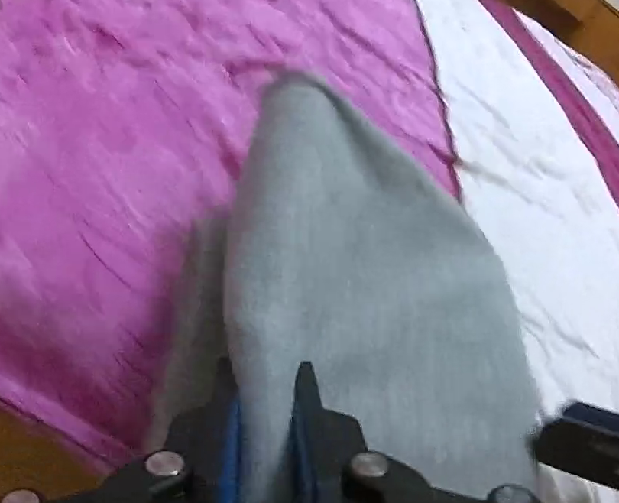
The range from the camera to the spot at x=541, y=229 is 0.375 m.
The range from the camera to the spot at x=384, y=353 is 0.155 m.
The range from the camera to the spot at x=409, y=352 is 0.162 m.
